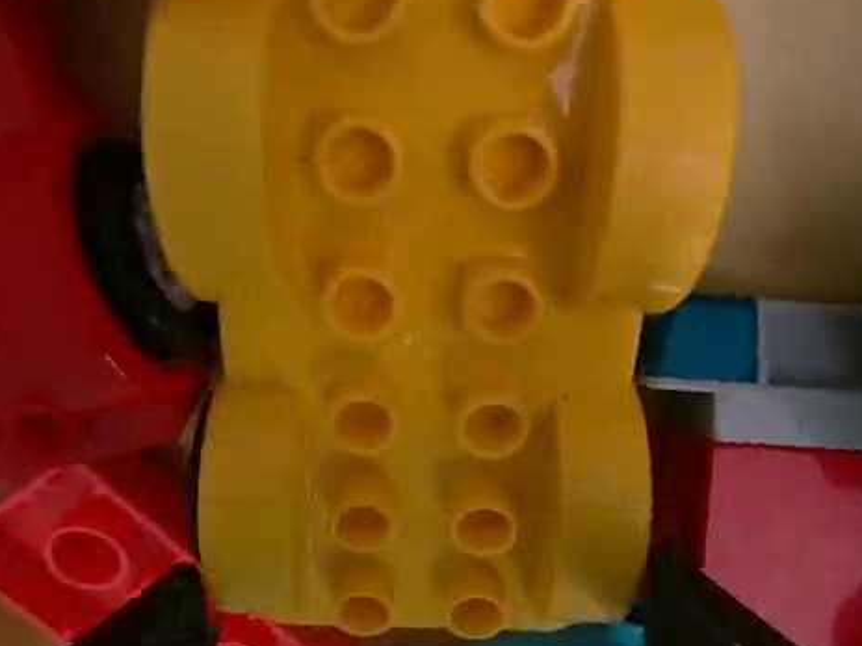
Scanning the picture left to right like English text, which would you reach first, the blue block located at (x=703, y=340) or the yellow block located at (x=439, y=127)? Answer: the yellow block
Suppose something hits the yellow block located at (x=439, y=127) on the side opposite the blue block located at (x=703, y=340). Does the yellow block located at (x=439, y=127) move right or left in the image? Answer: right
